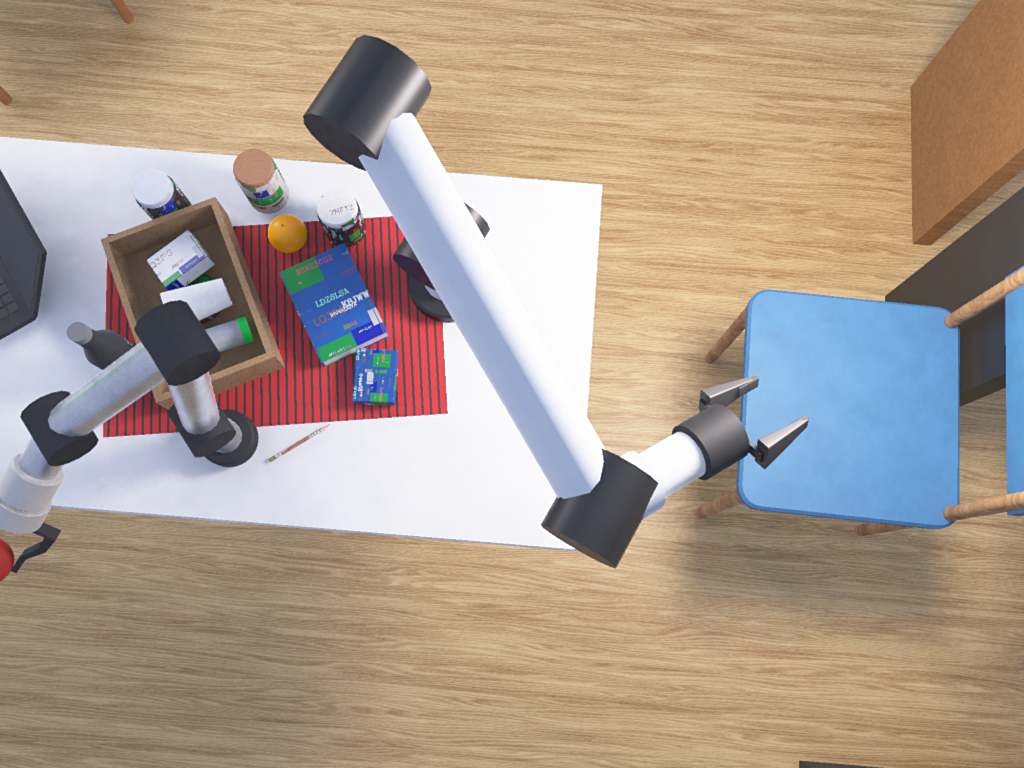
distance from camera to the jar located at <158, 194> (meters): 1.55
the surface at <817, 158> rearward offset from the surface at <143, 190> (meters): 0.90
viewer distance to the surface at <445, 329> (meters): 1.62
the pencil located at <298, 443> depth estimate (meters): 1.57
